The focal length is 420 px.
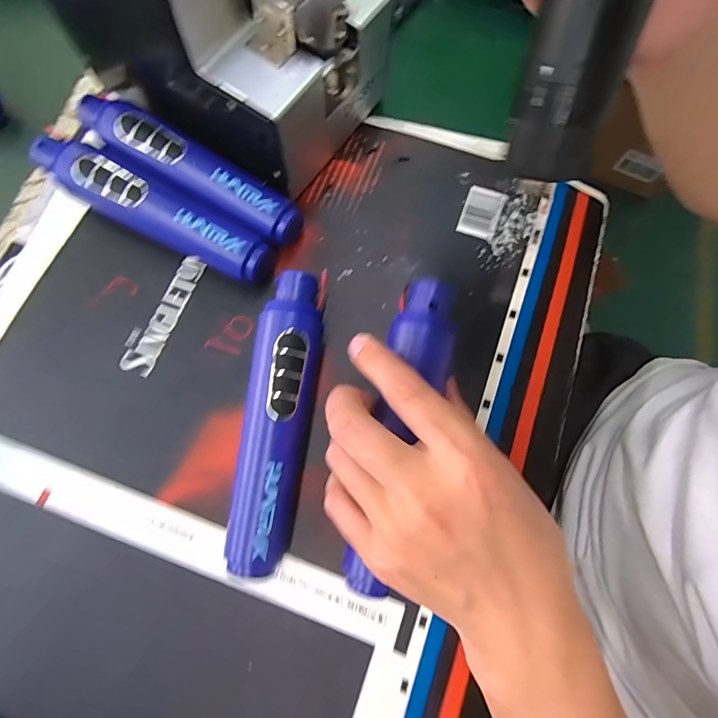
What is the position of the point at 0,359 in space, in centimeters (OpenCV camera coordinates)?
(-23.3, 0.0, 27.1)

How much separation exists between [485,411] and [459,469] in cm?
10.0

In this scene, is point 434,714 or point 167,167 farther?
point 167,167

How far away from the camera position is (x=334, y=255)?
0.968 feet

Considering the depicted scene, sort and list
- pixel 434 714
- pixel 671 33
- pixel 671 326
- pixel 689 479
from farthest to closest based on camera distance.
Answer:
1. pixel 671 326
2. pixel 689 479
3. pixel 434 714
4. pixel 671 33

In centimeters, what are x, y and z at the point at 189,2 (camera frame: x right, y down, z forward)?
(-8.4, -17.7, 20.7)

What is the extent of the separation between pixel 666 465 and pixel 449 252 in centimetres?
23.2

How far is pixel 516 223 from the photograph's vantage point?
0.973ft

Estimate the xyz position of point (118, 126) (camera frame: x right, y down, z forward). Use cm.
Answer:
(-16.1, -15.6, 27.8)

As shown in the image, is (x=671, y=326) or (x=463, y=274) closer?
(x=463, y=274)

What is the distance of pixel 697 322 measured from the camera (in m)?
0.918

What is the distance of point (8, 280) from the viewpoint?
0.939 ft

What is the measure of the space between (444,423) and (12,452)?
0.265m

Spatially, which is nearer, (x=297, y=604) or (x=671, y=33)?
(x=671, y=33)

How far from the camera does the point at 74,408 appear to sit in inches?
10.48

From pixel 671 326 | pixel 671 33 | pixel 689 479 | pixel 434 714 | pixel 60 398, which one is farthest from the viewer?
pixel 671 326

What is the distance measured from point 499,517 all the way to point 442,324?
109mm

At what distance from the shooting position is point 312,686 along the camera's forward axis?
0.289m

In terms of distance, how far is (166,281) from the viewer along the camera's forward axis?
0.289 metres

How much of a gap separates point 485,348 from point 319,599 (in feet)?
0.601

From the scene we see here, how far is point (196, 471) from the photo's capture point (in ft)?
0.838

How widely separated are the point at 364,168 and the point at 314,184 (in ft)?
0.131

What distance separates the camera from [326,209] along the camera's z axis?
0.993ft
